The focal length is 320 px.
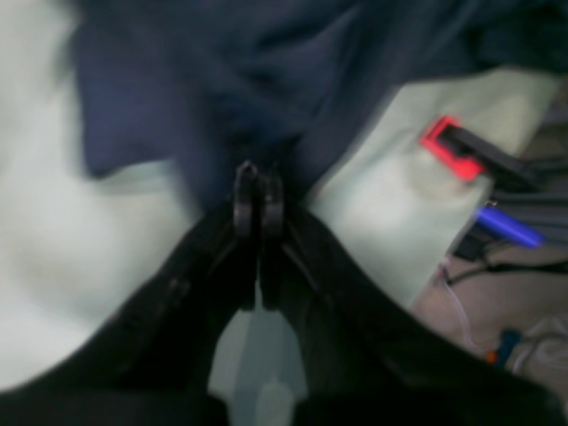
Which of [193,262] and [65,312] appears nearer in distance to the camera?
[193,262]

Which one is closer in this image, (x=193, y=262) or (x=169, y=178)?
(x=193, y=262)

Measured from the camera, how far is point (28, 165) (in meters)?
0.14

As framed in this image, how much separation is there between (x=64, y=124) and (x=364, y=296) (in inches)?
6.04

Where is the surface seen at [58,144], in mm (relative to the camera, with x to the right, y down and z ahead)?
(-106, -32, 143)

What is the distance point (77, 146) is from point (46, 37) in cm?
5.2

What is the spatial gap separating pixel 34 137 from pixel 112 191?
0.04 meters

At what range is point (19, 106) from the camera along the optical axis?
0.14m

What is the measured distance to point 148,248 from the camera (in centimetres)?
15.2

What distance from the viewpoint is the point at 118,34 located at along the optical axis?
0.434 feet

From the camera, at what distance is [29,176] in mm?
142

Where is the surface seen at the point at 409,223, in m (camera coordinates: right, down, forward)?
(0.064, 0.005, 0.169)

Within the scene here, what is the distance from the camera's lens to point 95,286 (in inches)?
5.88

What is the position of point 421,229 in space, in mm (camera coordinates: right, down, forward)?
(70, 9, 170)

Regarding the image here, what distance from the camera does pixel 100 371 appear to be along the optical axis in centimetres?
5.0

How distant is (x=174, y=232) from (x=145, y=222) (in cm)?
1.5

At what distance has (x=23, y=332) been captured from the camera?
0.14m

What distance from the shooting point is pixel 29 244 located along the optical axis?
143 mm

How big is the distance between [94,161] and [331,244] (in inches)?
4.51

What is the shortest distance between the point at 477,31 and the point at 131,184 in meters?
0.18

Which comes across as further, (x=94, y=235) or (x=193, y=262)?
(x=94, y=235)
